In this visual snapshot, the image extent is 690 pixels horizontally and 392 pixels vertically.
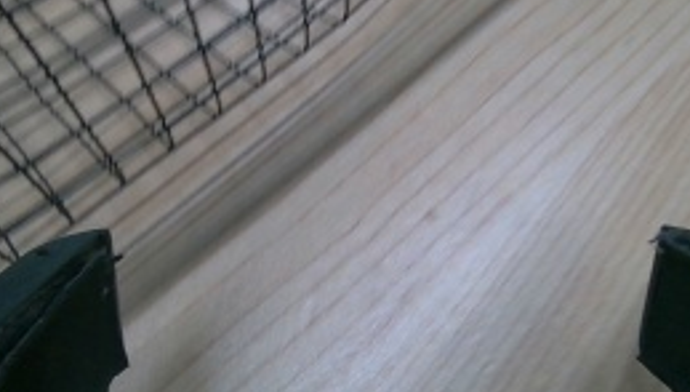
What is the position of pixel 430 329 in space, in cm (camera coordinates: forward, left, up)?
(10.3, -1.5, -2.4)

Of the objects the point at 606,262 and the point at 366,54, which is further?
the point at 366,54

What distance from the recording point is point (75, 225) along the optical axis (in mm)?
115

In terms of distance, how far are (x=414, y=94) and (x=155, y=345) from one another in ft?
0.242

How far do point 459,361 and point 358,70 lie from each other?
0.067 meters

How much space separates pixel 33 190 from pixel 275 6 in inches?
2.76

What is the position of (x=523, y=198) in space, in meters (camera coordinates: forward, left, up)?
(0.115, -0.035, -0.001)

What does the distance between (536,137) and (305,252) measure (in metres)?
0.054

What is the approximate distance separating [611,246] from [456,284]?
30 millimetres

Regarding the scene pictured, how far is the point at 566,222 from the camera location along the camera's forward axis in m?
0.112

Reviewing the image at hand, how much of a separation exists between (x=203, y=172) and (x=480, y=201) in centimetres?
5.7

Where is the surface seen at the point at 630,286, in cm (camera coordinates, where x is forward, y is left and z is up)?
(10.6, -5.1, -1.6)

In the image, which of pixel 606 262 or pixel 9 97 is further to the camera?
pixel 9 97

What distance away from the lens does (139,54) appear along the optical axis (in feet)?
0.451

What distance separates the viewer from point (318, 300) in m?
0.106

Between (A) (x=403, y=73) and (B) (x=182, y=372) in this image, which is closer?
(B) (x=182, y=372)

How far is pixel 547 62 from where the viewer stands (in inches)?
5.19

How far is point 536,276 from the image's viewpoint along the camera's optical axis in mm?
107

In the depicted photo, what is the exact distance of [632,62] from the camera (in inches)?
5.17

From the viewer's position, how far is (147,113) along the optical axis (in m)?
0.128

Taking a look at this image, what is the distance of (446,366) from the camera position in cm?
9.9
